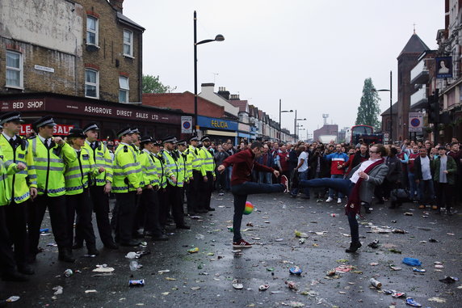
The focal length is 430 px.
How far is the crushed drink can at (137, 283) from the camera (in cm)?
559.8
